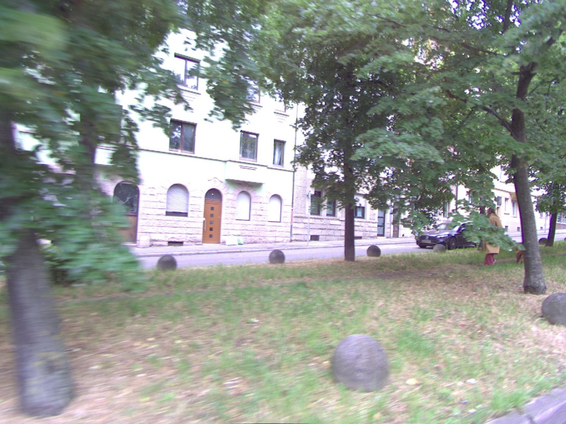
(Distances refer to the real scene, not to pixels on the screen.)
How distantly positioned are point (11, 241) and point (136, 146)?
3430mm

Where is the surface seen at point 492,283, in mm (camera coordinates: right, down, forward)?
(4236, 1400, 7140)

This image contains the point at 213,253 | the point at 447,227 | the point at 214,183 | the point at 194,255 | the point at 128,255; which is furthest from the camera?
the point at 214,183

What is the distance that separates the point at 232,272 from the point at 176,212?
442 inches

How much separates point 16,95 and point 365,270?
7.83m

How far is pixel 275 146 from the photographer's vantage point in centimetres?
2153

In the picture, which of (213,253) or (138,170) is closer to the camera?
(138,170)

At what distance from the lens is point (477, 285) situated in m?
6.88

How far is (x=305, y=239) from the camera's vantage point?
2209cm

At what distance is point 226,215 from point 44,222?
55.6 feet

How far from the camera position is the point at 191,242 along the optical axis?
59.4 feet

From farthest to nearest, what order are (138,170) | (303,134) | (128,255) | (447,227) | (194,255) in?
(194,255) > (303,134) > (447,227) > (138,170) > (128,255)

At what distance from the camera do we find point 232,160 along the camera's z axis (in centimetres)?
1893

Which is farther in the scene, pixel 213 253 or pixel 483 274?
pixel 213 253

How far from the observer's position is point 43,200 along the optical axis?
231cm

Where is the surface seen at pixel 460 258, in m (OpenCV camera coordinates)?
(5.40, 1.37, 10.75)

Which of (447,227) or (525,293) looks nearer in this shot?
(447,227)

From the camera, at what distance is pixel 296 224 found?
21.6m

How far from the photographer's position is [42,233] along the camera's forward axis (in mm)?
2482

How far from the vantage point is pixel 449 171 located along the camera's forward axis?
21.3 ft

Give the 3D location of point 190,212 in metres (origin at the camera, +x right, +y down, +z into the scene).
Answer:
(-4.85, 0.01, 18.04)

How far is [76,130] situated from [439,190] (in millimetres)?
10506

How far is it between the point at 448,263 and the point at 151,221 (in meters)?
13.2
